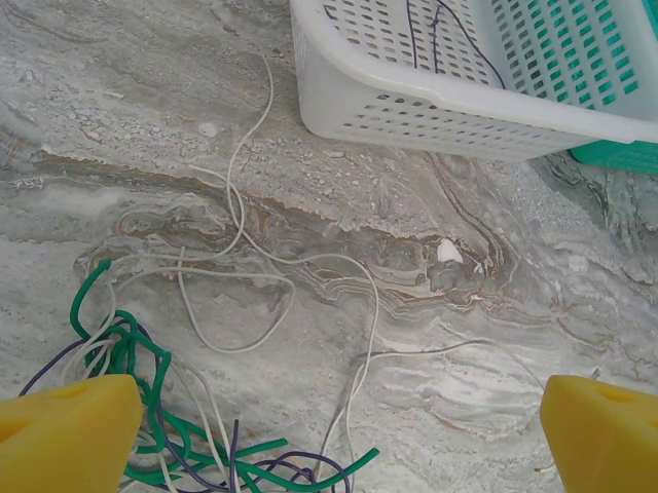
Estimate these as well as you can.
What is the depth gap between the gripper fingertips and the white basket at x=382, y=108, along the approach direction only?
a: 239 mm
b: 156 mm
c: 103 mm
=> b
In the wrist camera's image, what's the vertical gap between the white basket at x=382, y=108 and the gripper's pointing direction?
a: 46 mm up
b: 46 mm down
=> a
am i left of the white basket at x=382, y=108
a: Yes
b: No
=> a
